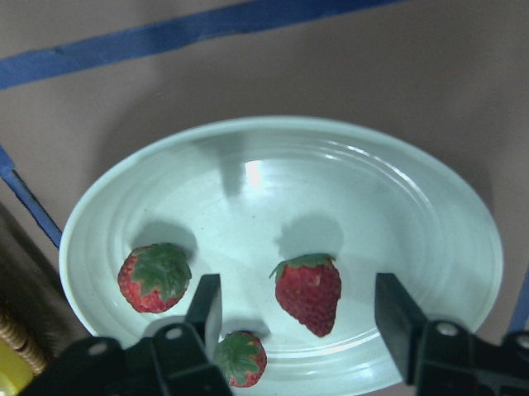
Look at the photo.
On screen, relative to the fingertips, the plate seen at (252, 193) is higher.
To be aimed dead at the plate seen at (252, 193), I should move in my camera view up.
